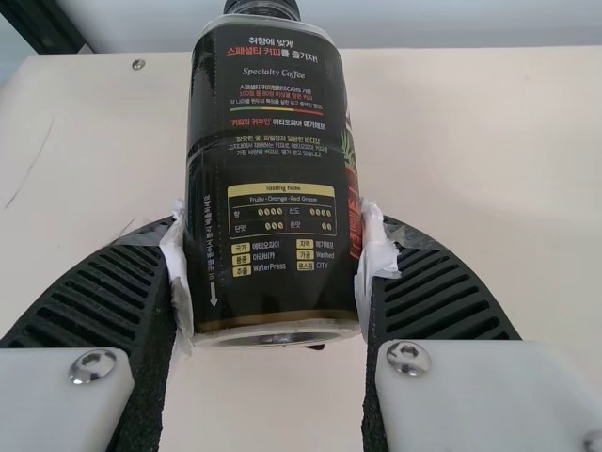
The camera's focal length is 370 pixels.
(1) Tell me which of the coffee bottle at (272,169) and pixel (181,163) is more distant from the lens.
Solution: Pixel (181,163) is the more distant one.
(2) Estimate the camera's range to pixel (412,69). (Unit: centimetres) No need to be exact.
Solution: 28 cm, roughly.
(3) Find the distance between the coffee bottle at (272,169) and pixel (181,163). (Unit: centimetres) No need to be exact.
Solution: Roughly 21 cm in a straight line.
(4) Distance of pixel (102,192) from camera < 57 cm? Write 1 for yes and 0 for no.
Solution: 1
